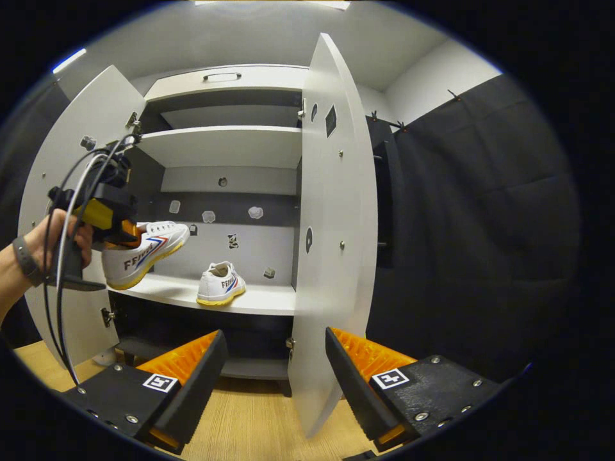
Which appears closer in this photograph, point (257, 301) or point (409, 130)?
point (257, 301)

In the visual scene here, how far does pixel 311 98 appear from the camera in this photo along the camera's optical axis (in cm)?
32.8

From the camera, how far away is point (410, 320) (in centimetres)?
80.4

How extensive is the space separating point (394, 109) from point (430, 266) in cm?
175.7

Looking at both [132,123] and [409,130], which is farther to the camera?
[409,130]

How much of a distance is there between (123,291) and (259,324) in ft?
1.486

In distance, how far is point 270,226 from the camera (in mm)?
678

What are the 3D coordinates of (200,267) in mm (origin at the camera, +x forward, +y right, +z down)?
(622, -361, 144)

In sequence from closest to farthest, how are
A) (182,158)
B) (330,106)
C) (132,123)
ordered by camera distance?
(330,106) → (132,123) → (182,158)

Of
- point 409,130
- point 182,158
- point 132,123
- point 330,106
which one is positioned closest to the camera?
point 330,106

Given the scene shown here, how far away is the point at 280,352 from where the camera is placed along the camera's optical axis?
1.544ft

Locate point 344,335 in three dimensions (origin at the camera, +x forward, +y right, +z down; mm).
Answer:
(131, 30, 87)

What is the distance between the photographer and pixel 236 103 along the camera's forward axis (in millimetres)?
499

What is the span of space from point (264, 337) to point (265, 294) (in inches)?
8.04

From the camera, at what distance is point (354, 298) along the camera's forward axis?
144mm

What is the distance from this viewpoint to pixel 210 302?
33.2cm

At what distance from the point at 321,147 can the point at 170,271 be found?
671 millimetres

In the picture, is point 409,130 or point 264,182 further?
point 409,130

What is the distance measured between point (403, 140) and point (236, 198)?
992 mm

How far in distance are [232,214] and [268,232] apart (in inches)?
5.43

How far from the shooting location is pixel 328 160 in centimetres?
23.1

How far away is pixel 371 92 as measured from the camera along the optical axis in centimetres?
158.4

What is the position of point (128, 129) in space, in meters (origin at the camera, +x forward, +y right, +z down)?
(0.325, -0.467, -0.331)
